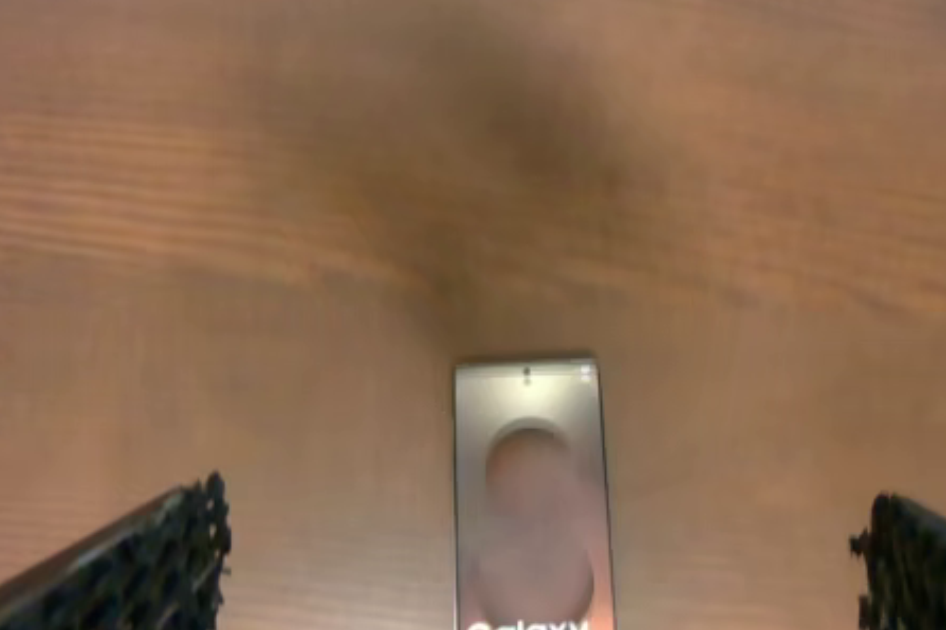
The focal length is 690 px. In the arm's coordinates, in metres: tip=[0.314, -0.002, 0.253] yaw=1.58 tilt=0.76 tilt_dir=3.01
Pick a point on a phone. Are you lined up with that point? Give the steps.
Phone: pixel (533, 486)
Spot straight below the gripper: (485, 506)
Offset right in the picture ≈ 0.023 m
Offset up in the picture ≈ 0.010 m
Picture right, in the arm's axes = (cos(yaw), sin(yaw)) = (cos(1.58), sin(1.58)) = (-0.009, 1.000)
Picture up, in the arm's axes = (-sin(yaw), cos(yaw)) = (-1.000, -0.009)
Move = offset right × picture right + offset up × picture up = 0.023 × (-0.009, 1.000) + 0.010 × (-1.000, -0.009) = (-0.010, 0.023) m
Goal = tip + move = (0.314, -0.002) + (-0.010, 0.023) = (0.304, 0.021) m
Distance to move = √((-0.010)² + 0.023²) = 0.025 m
Lined up (within 0.02 m)? 0.025 ≥ 0.02, so no
